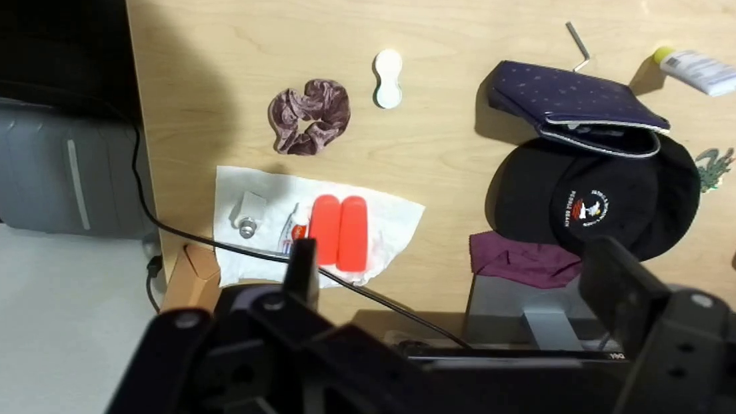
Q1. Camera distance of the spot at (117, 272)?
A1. about 1.298m

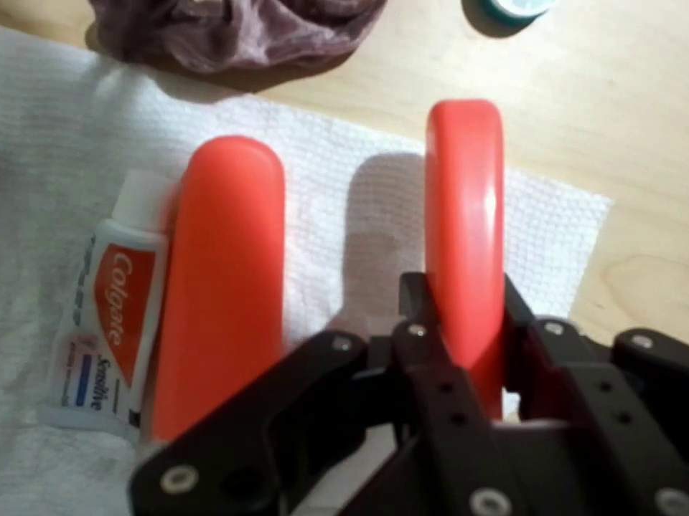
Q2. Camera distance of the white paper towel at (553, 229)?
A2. about 0.214m

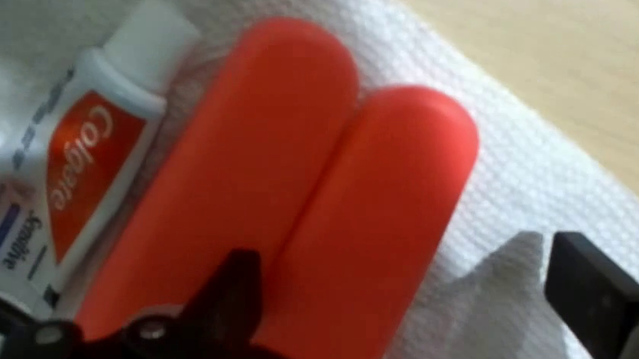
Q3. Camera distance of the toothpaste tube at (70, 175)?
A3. about 0.156m

